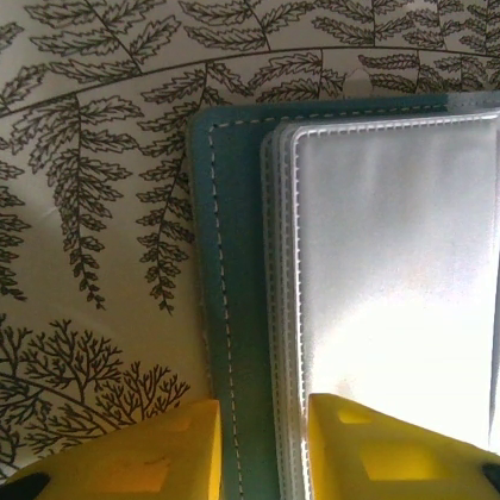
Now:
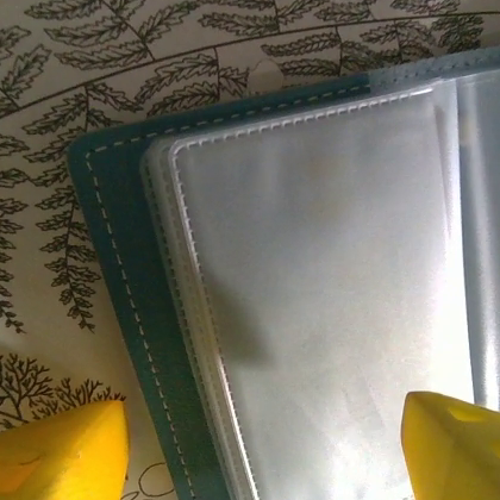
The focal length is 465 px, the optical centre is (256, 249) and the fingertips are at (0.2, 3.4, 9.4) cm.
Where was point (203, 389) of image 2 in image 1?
[276, 381]
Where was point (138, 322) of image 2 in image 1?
[225, 305]
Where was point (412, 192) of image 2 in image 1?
[472, 205]
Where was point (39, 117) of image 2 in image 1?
[159, 86]
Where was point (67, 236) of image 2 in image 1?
[164, 211]
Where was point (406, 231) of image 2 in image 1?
[463, 239]
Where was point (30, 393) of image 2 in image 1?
[98, 376]
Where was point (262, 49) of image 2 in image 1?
[359, 58]
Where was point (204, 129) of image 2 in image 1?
[319, 120]
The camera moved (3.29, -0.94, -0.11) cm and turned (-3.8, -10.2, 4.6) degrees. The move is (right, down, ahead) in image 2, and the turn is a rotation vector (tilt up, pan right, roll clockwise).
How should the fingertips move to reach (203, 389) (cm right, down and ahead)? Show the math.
Same point in image 1: (276, 381)
Lens distortion: small
Corrected for the turn = (276, 381) rotated by (3.8, 10.2, -4.6) degrees = (369, 346)
Shift in x = 369 - 203 = 166 px
Pixels from centre = 369 - 256 = 113 px
Depth = (focal length × move right - pixels from centre × move ahead) / shift = (465 × 3.29 - 113 × (-0.11)) / 166 = (1529.85 - (-12.43)) / 166 = 1542.28 / 166 = 9.3 cm
Right of the camera = (x - centre x) × depth / focal length = (203 - 256) × 9.3 / 465 = -1.1 cm
Down from the camera = (y - centre y) × depth / focal length = (389 - 249) × 9.3 / 465 = 2.8 cm
Offset = (right, down, depth) - fingertips = (-1.1, 2.8, 9.3) - (0.2, 3.4, 9.4) = (-1.3, -0.6, -0.1) cm
If I closed now, would that point be between the fingertips? yes
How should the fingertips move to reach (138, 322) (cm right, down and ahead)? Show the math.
Same point in image 1: (225, 305)
Lens distortion: small
Corrected for the turn = (225, 305) rotated by (3.8, 10.2, -4.6) degrees = (311, 273)
Shift in x = 311 - 138 = 173 px
Pixels from centre = 311 - 256 = 55 px
Depth = (focal length × move right - pixels from centre × move ahead) / shift = (465 × 3.29 - 55 × (-0.11)) / 173 = (1529.85 - (-6.05)) / 173 = 1535.9 / 173 = 8.9 cm
Right of the camera = (x - centre x) × depth / focal length = (138 - 256) × 8.9 / 465 = -2.3 cm
Down from the camera = (y - centre y) × depth / focal length = (322 - 249) × 8.9 / 465 = 1.4 cm
Offset = (right, down, depth) - fingertips = (-2.3, 1.4, 8.9) - (0.2, 3.4, 9.4) = (-2.5, -2.0, -0.5) cm
If I closed now, would that point be between the fingertips? no
